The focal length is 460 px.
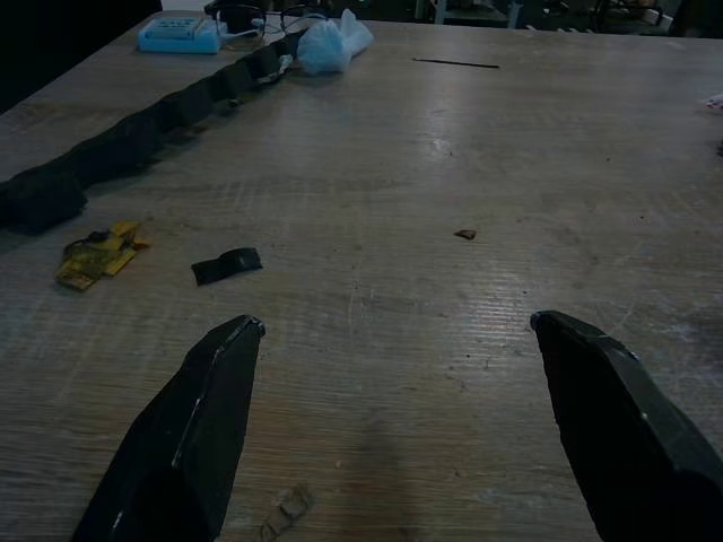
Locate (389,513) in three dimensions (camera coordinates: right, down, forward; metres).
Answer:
(0.007, 0.072, 0.138)

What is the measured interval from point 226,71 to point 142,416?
34.5 cm

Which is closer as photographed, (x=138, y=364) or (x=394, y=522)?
(x=394, y=522)

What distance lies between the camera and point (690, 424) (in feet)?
0.23

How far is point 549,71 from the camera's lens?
525 mm

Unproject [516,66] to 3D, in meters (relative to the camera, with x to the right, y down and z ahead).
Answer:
(0.174, -0.238, 0.536)

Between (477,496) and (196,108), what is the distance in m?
0.31

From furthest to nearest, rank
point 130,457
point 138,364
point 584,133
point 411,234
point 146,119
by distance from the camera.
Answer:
point 584,133 > point 146,119 > point 411,234 > point 138,364 > point 130,457

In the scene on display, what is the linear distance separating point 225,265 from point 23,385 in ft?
0.30

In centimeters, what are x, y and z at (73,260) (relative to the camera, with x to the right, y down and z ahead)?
(-13.8, -0.5, 21.7)

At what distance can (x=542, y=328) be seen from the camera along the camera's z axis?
10.6 centimetres

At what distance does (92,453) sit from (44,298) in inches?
3.49

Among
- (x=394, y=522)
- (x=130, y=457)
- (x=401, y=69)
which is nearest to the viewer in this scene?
(x=130, y=457)

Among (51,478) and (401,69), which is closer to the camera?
(51,478)

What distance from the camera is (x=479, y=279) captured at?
8.83 inches

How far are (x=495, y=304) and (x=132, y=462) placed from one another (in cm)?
17.3

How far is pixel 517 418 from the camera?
0.538ft

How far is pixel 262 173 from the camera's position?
0.30 meters

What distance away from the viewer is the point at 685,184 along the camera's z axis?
317 millimetres

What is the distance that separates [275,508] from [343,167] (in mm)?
224

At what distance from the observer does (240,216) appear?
10.11 inches

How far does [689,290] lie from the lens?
0.23m

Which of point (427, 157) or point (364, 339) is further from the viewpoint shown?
point (427, 157)
